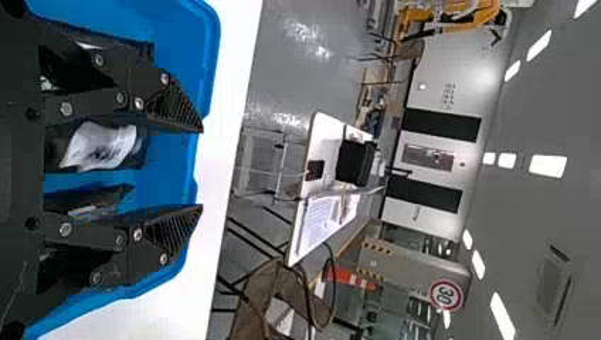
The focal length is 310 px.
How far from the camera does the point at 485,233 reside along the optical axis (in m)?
6.436

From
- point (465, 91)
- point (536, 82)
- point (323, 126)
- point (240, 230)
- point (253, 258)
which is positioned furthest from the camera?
point (465, 91)

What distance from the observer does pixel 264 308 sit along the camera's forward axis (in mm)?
1764

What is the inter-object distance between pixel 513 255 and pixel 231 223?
465.2 cm

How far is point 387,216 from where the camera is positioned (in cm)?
891.3

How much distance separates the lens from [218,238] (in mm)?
589

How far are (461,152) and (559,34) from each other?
11.981 feet

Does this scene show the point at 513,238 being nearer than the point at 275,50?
No

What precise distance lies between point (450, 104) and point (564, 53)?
140.59 inches

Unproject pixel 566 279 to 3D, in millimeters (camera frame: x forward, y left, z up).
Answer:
(3078, -2682, -1129)

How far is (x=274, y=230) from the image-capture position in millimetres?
2616

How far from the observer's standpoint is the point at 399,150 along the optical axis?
866.4cm

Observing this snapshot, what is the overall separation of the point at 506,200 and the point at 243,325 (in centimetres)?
573.2

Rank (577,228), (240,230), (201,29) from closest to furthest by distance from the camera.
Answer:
(201,29), (240,230), (577,228)

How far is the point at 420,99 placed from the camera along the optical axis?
8.360 m

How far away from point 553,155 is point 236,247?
4.424 m

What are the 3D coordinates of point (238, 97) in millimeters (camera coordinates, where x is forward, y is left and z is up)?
(549, 111, 128)

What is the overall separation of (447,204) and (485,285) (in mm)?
3055

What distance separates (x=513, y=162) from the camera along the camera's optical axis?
5.670m

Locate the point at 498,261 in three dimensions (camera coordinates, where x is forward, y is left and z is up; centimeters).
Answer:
(528.3, -342.1, -161.7)

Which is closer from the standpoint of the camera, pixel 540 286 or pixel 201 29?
pixel 201 29

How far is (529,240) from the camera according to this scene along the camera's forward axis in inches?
166.15

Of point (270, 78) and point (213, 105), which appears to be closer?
point (213, 105)
